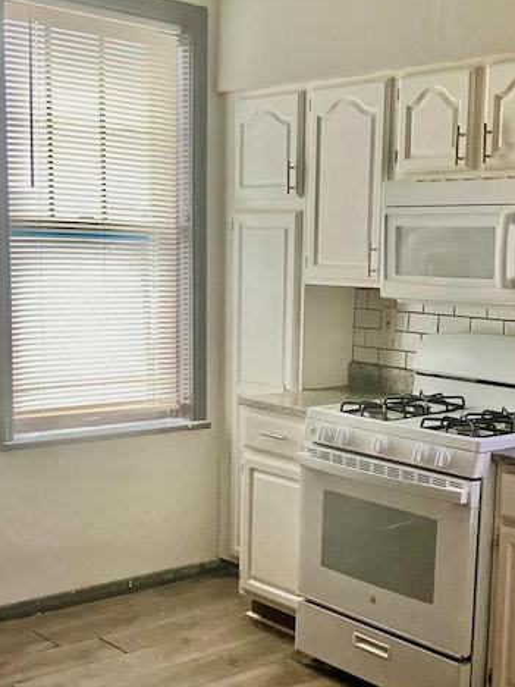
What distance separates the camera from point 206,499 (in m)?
4.45

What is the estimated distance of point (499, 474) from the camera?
2942 mm

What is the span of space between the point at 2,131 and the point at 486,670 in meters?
2.45

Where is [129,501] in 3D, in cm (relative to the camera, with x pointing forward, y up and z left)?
(420, -65, 52)

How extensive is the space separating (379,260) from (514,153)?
630mm

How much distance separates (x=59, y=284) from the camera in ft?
13.0

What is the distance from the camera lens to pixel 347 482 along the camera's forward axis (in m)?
3.31

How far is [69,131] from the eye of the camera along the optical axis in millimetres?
3943

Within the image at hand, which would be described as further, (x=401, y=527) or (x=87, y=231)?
(x=87, y=231)

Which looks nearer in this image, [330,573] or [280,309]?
[330,573]

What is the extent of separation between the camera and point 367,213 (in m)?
3.66

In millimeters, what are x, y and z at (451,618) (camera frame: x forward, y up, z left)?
(2969, -814, -573)

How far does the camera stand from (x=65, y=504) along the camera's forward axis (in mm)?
4001

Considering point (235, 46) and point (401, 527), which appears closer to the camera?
point (401, 527)

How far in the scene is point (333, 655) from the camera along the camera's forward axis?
3.37 metres

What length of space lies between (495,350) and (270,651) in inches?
52.3

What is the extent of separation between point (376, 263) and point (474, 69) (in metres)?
0.72

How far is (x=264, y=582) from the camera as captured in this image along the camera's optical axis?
3.84 m

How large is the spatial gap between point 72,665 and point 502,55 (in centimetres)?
243

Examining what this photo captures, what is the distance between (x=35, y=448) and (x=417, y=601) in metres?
1.61

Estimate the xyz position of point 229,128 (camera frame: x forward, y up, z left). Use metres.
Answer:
(4.36, 0.88, 0.11)
